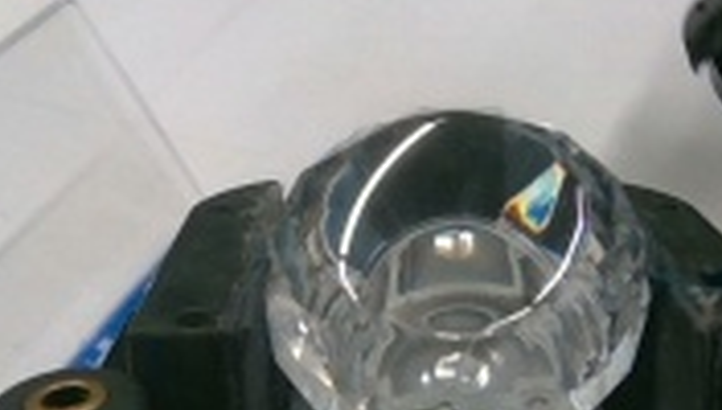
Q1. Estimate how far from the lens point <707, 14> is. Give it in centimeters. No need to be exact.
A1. Roughly 28 cm.

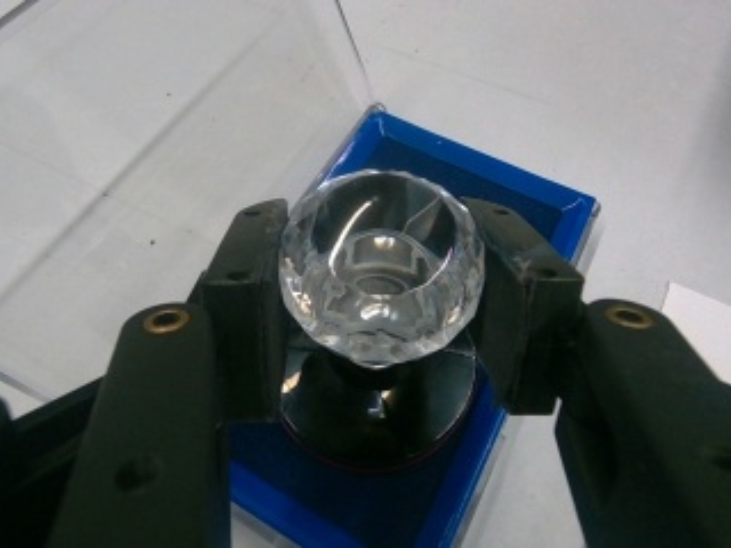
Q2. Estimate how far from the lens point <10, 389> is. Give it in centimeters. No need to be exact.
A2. Roughly 15 cm.

